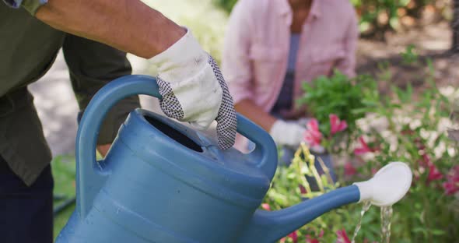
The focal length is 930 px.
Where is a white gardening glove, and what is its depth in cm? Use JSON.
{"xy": [195, 89], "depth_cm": 153.5}
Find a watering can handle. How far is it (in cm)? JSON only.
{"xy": [95, 120], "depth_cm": 155.7}
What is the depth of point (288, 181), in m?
2.215
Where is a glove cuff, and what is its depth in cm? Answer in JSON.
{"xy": [180, 58], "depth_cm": 152.5}
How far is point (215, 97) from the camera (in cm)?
155.0
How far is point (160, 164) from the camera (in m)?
1.528
